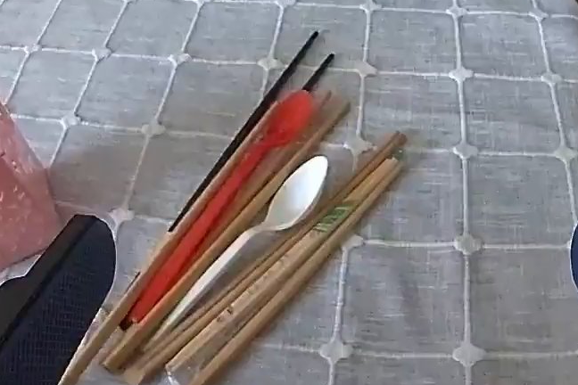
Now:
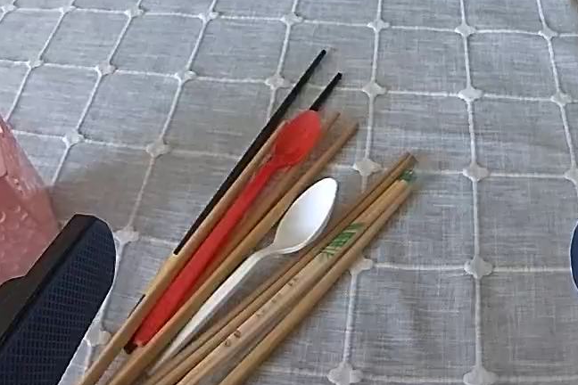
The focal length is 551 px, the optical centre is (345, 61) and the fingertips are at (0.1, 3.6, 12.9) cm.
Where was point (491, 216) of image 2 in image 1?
[480, 193]
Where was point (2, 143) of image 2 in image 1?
[0, 126]
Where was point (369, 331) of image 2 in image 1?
[360, 306]
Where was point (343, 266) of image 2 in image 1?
[334, 243]
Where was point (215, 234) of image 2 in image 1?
[208, 212]
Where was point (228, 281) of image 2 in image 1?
[221, 258]
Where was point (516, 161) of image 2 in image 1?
[506, 140]
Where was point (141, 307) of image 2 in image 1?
[136, 285]
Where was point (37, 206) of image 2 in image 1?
[35, 186]
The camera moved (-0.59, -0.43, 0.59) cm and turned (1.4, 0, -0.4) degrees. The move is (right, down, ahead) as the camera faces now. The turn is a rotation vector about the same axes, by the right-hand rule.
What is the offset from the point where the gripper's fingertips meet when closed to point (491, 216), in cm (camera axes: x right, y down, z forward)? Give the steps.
Match in image 1: (480, 193)
Lens distortion: too large to triangulate
Depth by eye: about 32.5 cm
Right of the camera: about 9.0 cm
Down from the camera: about 9.6 cm
From the fingertips = (right, down, depth) - fingertips = (9.0, 9.6, 32.5) - (0.1, 3.6, 12.9) = (8.9, 6.0, 19.6) cm
Between the fingers? no
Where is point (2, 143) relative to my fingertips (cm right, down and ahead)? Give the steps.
Match in image 1: (0, 126)
Lens distortion: too large to triangulate
Depth by eye: about 24.6 cm
Right of the camera: about -18.0 cm
Down from the camera: about 4.3 cm
From the fingertips = (right, down, depth) - fingertips = (-18.0, 4.3, 24.6) - (0.1, 3.6, 12.9) = (-18.1, 0.7, 11.7) cm
Between the fingers? no
